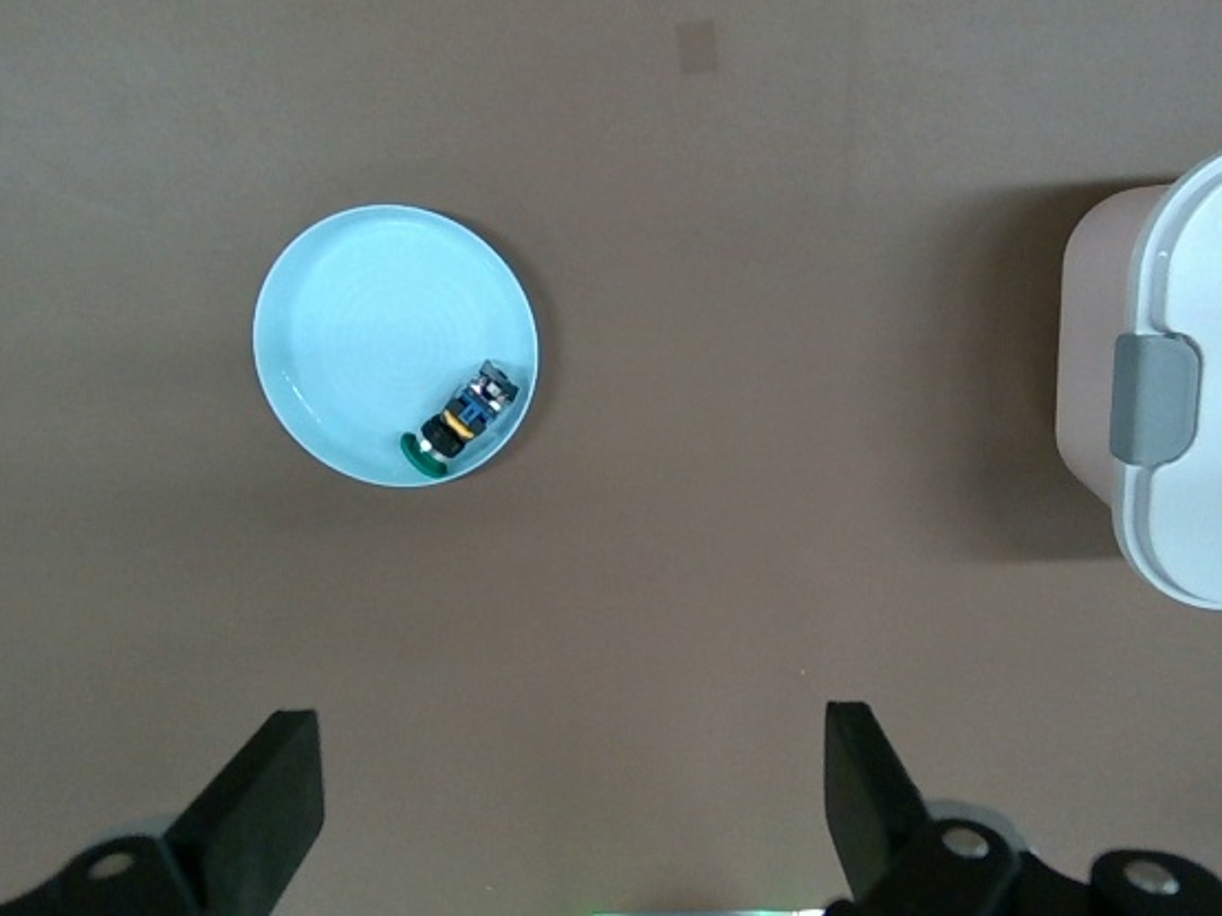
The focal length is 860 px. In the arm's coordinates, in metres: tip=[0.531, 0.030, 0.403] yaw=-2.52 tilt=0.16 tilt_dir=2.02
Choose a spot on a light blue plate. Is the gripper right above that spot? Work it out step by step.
Light blue plate: pixel (388, 304)
Spot straight below the gripper: (634, 337)
Offset right in the picture ≈ -0.162 m
Offset up in the picture ≈ 0.023 m
Picture right, in the arm's axes = (cos(yaw), sin(yaw)) = (cos(-2.52), sin(-2.52)) = (-0.813, -0.582)
Picture up, in the arm's axes = (-sin(yaw), cos(yaw)) = (0.582, -0.813)
Move = offset right * picture right + offset up * picture up = -0.162 * (-0.813, -0.582) + 0.023 * (0.582, -0.813) = (0.145, 0.076) m
New position = tip + move = (0.531, 0.030) + (0.145, 0.076) = (0.676, 0.106) m
Length of the move = sqrt(0.145^2 + 0.076^2) = 0.164 m
Lined up (within 0.02 m)? 0.164 >= 0.02, so no
